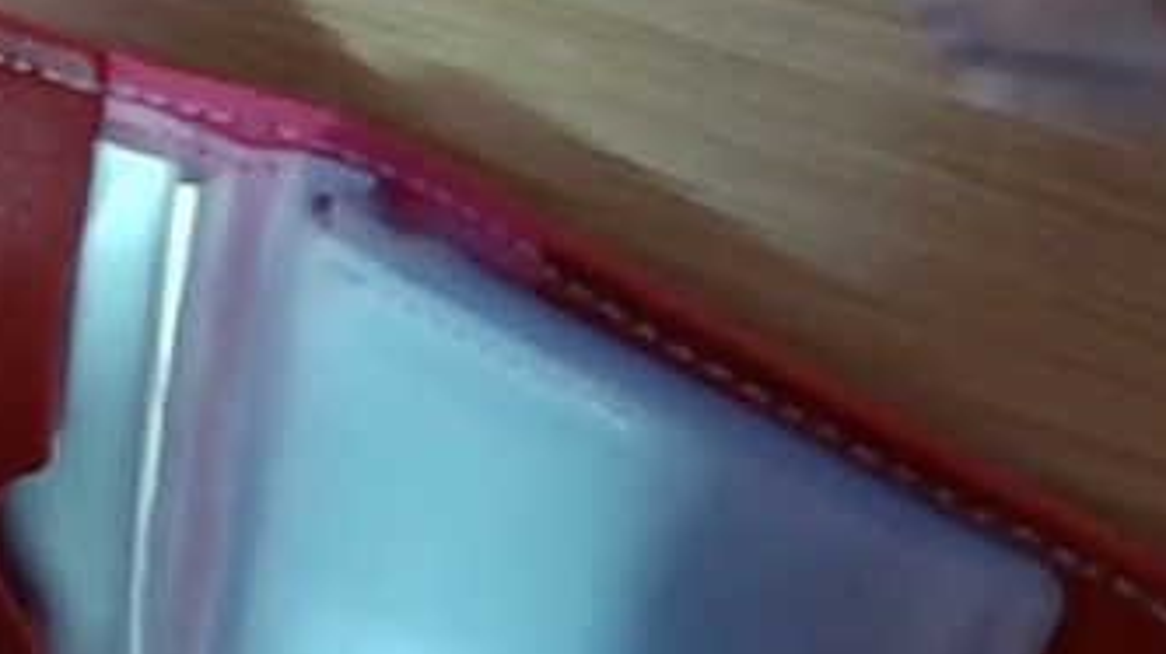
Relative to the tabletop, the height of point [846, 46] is 0.0 cm.
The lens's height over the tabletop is 8.9 cm.
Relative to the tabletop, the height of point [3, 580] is 1.6 cm.
